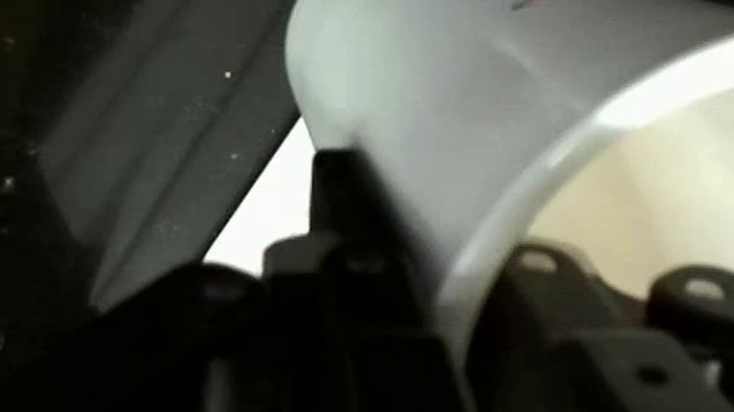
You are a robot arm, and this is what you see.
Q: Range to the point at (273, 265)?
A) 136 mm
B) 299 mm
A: A)
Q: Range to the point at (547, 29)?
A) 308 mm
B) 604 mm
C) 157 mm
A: C)
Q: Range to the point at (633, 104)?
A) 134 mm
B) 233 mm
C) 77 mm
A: A)
